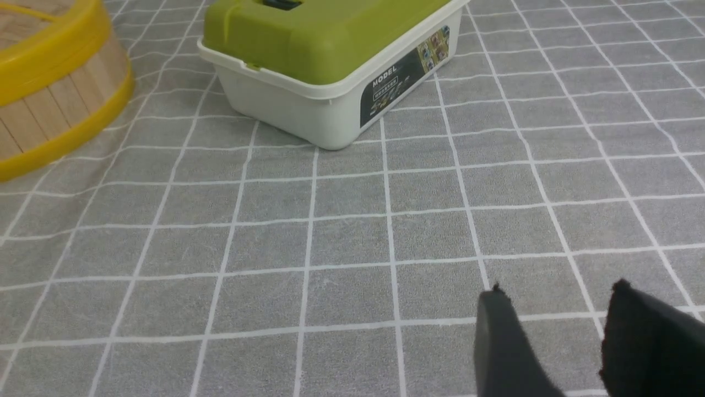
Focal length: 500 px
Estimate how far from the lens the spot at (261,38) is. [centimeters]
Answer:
32.2 centimeters.
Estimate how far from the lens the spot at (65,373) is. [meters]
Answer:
0.249 meters.
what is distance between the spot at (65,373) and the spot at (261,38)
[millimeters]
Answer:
Just about 221 millimeters.
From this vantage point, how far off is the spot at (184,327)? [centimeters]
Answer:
26.1 centimeters or so.
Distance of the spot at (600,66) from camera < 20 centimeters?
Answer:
no
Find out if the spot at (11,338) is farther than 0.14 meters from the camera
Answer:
yes
